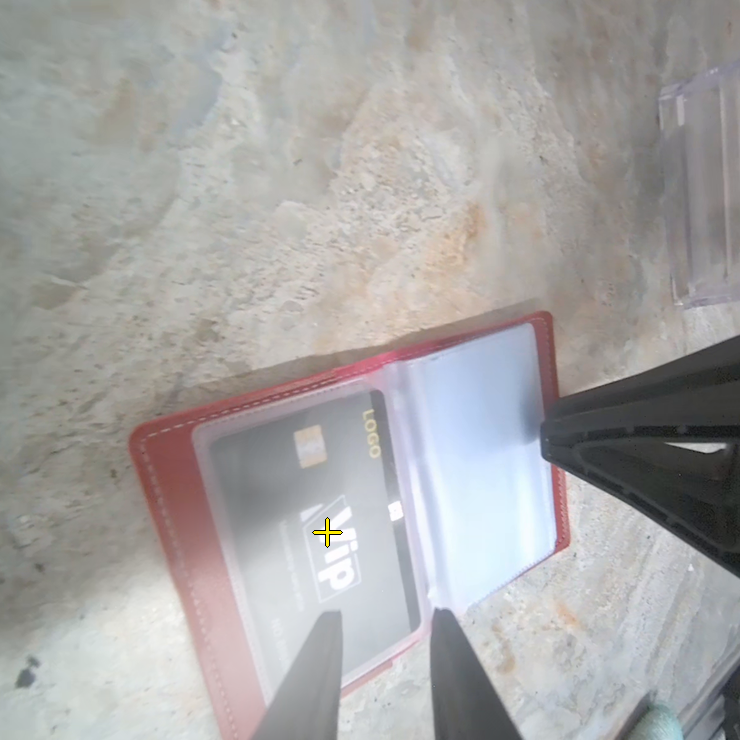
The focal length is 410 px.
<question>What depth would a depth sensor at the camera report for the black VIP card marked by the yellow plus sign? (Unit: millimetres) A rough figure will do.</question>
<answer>approximately 136 mm</answer>
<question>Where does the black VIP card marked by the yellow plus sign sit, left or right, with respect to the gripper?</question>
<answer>left</answer>
